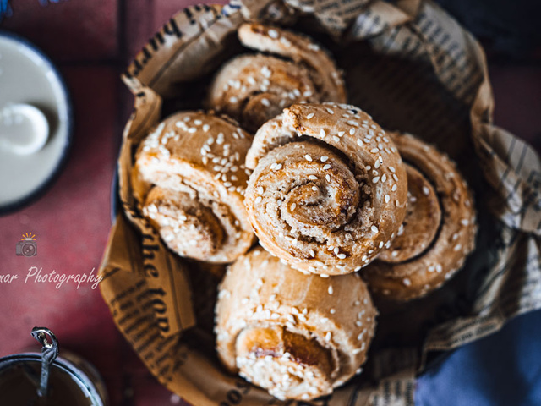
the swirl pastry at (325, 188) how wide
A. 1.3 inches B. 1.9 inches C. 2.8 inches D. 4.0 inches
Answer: C.
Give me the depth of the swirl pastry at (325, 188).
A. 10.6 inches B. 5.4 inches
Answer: A.
